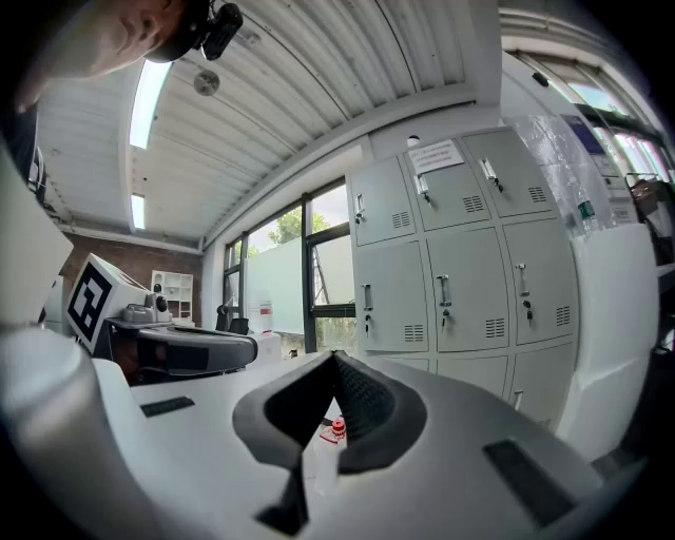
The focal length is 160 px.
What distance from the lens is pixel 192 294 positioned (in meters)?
3.06

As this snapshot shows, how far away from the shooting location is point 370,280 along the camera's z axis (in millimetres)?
640

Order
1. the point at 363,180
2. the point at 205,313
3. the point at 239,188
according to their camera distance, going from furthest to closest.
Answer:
1. the point at 205,313
2. the point at 239,188
3. the point at 363,180

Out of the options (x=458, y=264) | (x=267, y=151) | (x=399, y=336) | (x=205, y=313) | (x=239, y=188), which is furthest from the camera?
(x=205, y=313)

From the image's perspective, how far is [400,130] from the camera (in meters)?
1.10

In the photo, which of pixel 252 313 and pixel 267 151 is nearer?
pixel 252 313

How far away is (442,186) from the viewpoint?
0.53 metres

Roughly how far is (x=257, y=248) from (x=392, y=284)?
2623mm

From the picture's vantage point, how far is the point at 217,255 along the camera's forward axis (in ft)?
10.08

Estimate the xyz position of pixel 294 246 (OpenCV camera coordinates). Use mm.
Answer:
(-545, -340, 2026)

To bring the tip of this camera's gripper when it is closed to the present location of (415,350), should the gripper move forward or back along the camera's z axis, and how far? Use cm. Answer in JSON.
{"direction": "forward", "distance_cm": 41.2}

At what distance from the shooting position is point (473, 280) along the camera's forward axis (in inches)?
17.49

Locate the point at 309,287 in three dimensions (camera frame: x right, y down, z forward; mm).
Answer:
(-300, 168, 1747)

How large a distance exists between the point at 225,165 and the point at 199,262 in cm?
289.5

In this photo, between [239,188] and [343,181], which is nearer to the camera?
[343,181]

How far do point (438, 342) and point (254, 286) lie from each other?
2630mm

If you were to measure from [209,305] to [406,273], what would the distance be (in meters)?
3.91

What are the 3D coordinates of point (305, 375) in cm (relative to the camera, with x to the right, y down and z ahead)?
(-1.6, 5.4, 7.4)

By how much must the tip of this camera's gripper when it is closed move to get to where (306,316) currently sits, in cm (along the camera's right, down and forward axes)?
(-32.4, 43.7, 158.8)

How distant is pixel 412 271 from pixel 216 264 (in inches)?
151.04

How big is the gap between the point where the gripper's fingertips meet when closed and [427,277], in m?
0.54

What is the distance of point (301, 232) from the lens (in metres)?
1.88

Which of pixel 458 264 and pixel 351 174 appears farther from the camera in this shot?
pixel 351 174

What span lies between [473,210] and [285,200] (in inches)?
86.52

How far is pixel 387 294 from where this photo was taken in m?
0.60

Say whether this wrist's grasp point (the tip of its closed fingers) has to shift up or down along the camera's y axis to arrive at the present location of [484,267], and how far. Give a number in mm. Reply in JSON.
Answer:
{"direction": "up", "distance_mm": 70}

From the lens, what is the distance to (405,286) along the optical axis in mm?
570
